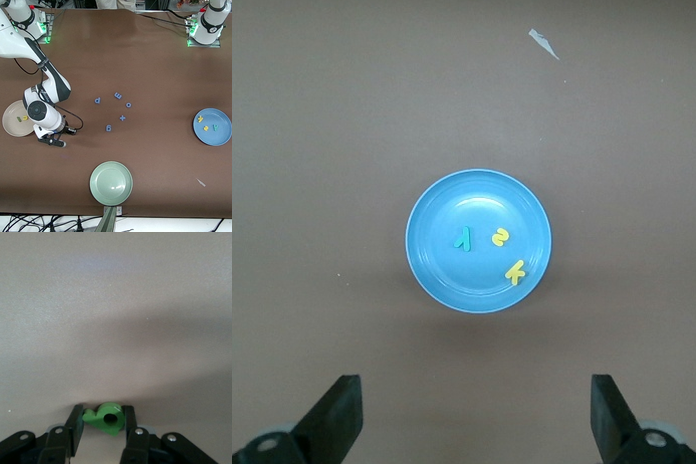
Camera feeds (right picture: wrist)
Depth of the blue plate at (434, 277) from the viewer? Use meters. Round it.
0.55 meters.

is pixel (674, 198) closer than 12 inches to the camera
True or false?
False.

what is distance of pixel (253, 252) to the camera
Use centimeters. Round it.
58 centimeters.

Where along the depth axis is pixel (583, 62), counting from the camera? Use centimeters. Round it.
52 centimeters.

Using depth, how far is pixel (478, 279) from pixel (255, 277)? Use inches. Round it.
13 inches.

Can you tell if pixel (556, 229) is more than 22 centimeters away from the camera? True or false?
True.

